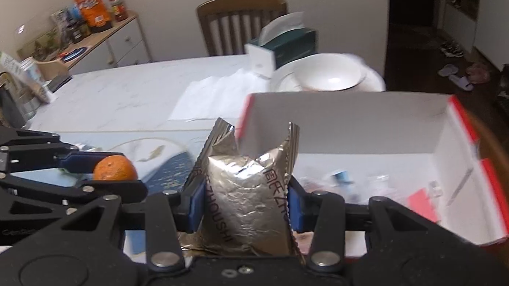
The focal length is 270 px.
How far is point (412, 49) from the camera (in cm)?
216.4
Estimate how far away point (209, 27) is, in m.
1.30
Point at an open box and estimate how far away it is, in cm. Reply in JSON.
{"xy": [362, 119], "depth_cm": 34.4}
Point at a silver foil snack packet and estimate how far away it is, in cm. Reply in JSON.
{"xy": [248, 196], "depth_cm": 11.7}
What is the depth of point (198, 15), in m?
1.27
